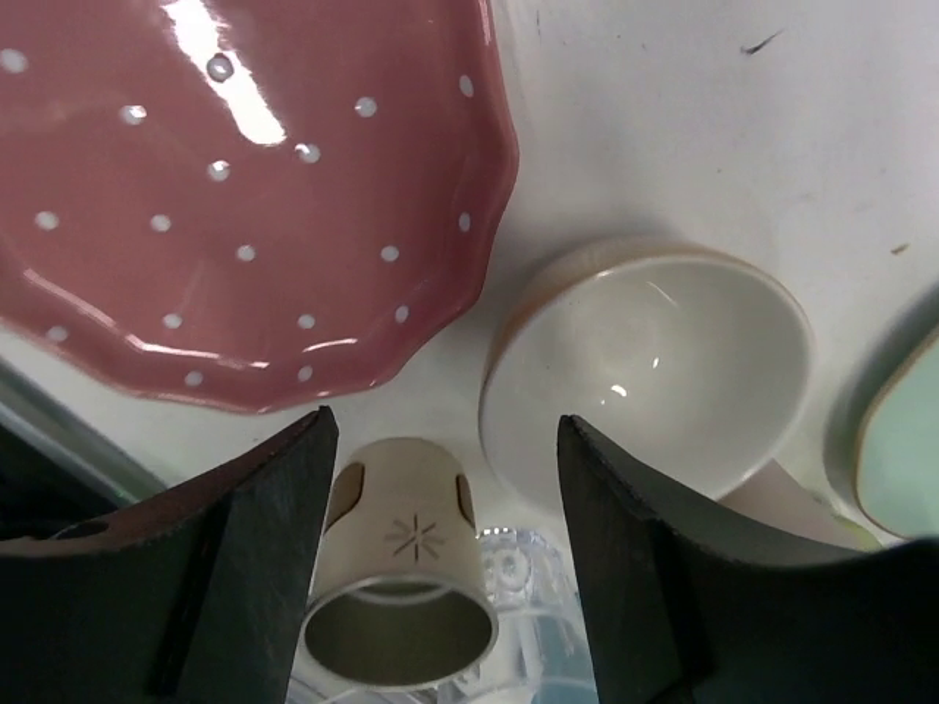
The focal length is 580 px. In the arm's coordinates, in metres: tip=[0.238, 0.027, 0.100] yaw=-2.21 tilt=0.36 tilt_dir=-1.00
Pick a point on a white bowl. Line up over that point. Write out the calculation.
White bowl: pixel (669, 343)
Spot straight below the gripper: (426, 290)
Offset right in the picture ≈ 0.109 m
Offset up in the picture ≈ -0.036 m
Picture right, in the arm's axes = (cos(yaw), sin(yaw)) = (cos(-2.21), sin(-2.21)) = (-0.597, -0.803)
Picture up, in the arm's axes = (-sin(yaw), cos(yaw)) = (0.803, -0.597)
Move = offset right · picture right + offset up · picture up = 0.109 · (-0.597, -0.803) + (-0.036) · (0.803, -0.597) = (-0.094, -0.066) m
New position = tip + move = (0.238, 0.027) + (-0.094, -0.066) = (0.144, -0.039) m
Length of the move = √((-0.094)² + (-0.066)²) = 0.115 m
Lined up before moving (within 0.02 m)? 0.115 ≥ 0.02, so no
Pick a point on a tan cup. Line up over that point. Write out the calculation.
Tan cup: pixel (402, 616)
Spot straight below the gripper: (426, 290)
Offset right in the picture ≈ -0.019 m
Offset up in the picture ≈ -0.146 m
Picture right, in the arm's axes = (cos(yaw), sin(yaw)) = (cos(-2.21), sin(-2.21)) = (-0.597, -0.803)
Picture up, in the arm's axes = (-sin(yaw), cos(yaw)) = (0.803, -0.597)
Move = offset right · picture right + offset up · picture up = -0.019 · (-0.597, -0.803) + (-0.146) · (0.803, -0.597) = (-0.106, 0.102) m
New position = tip + move = (0.238, 0.027) + (-0.106, 0.102) = (0.132, 0.129) m
Length of the move = √((-0.106)² + 0.102²) = 0.147 m
Lined up before moving (within 0.02 m)? 0.147 ≥ 0.02, so no
